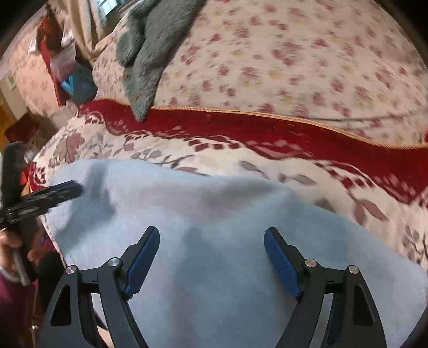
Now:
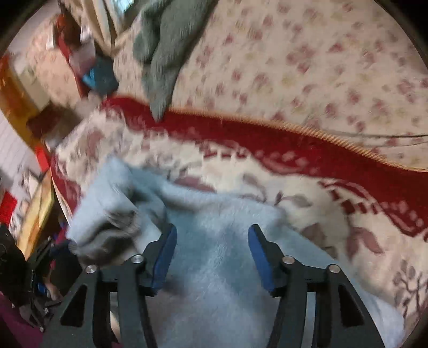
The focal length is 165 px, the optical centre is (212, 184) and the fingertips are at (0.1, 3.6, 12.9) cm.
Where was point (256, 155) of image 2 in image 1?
[249, 143]
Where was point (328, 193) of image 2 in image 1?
[328, 172]
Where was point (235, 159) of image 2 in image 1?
[228, 149]
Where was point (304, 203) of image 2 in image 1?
[307, 182]
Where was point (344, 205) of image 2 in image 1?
[344, 181]
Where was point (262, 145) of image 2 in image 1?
[253, 135]
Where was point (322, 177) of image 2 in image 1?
[315, 159]
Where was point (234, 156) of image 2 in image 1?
[226, 147]
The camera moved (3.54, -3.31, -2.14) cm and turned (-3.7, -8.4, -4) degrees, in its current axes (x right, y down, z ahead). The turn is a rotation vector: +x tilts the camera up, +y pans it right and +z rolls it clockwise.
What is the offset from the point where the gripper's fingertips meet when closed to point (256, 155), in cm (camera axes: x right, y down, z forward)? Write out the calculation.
Match in image 1: (249, 143)
Lens distortion: small
Corrected for the turn = (249, 143) rotated by (3.7, 8.4, 4) degrees = (280, 133)
Disparity in x = 280 - 256 = 24 px
Pixels from centre = 280 - 212 = 68 px
Depth = (focal length * move right - pixels from centre * move ahead) / disparity = (165 * 3.54 - 68 * (-2.14)) / 24 = (584.1 - (-145.52)) / 24 = 729.62 / 24 = 30.4 cm
Right of the camera: about 8.5 cm
Down from the camera: about -5.6 cm
From the fingertips = (right, down, depth) - fingertips = (8.5, -5.6, 30.4) - (0.1, 3.6, 12.9) = (8.4, -9.2, 17.5) cm
If I closed now, would that point be between the fingertips? no
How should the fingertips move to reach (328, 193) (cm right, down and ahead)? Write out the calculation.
Match in image 1: (328, 172)
Lens distortion: noticeable, but triangulation still works here
Corrected for the turn = (328, 172) rotated by (3.7, 8.4, 4) degrees = (371, 169)
Disparity in x = 371 - 328 = 43 px
Pixels from centre = 371 - 212 = 159 px
Depth = (focal length * move right - pixels from centre * move ahead) / disparity = (165 * 3.54 - 159 * (-2.14)) / 43 = (584.1 - (-340.26)) / 43 = 924.36 / 43 = 21.5 cm
Right of the camera: about 18.7 cm
Down from the camera: about 1.5 cm
From the fingertips = (right, down, depth) - fingertips = (18.7, 1.5, 21.5) - (0.1, 3.6, 12.9) = (18.6, -2.1, 8.6) cm
If I closed now, would that point be between the fingertips? no
